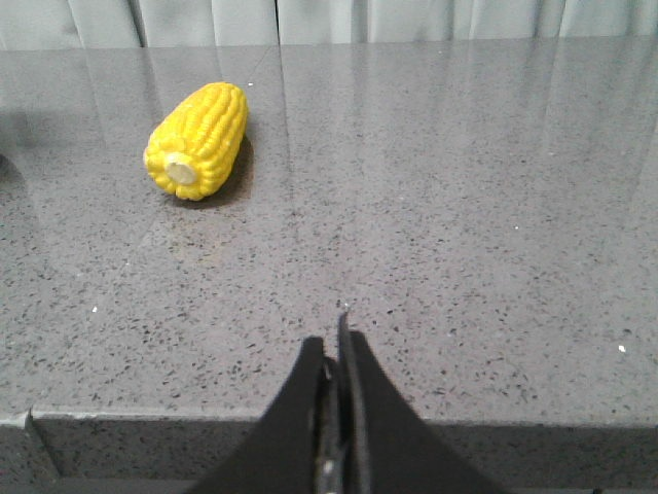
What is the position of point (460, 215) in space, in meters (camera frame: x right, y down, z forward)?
(0.079, -0.012, 0.299)

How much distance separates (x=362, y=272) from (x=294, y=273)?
0.034 m

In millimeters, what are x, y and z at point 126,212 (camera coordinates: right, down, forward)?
(-124, -14, 317)

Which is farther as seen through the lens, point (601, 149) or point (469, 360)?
point (601, 149)

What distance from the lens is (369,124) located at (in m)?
0.439

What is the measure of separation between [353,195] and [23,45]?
0.672 m

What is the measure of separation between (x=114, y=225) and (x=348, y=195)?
5.65 inches

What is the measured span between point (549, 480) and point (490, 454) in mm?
27

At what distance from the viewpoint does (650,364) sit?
19.8 centimetres

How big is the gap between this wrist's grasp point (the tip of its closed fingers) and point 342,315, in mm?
102

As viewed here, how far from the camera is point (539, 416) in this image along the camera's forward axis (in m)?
0.180

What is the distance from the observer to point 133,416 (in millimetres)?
187

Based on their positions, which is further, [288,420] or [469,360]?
[469,360]

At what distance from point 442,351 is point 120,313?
0.145 meters

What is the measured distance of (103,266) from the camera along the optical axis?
26.7cm

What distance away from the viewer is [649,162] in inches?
13.91

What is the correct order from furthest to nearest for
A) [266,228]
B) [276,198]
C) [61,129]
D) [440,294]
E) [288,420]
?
[61,129] → [276,198] → [266,228] → [440,294] → [288,420]

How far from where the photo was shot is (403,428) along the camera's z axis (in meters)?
0.076

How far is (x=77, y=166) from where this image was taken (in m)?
0.381

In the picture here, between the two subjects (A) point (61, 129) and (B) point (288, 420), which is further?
(A) point (61, 129)

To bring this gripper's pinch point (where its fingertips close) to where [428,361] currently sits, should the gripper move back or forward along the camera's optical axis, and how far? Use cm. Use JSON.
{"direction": "forward", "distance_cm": 8.6}

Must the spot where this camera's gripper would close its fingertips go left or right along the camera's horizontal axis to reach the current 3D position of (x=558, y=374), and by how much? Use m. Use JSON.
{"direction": "right", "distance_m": 0.086}

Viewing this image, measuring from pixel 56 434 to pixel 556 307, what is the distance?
0.692ft

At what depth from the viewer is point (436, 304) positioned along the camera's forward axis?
0.232 meters

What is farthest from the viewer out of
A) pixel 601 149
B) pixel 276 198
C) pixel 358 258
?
pixel 601 149

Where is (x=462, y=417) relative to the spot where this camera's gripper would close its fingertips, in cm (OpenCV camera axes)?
(4.5, 3.2, 6.3)

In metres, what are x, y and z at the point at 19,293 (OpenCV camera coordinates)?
(-0.150, 0.029, 0.249)
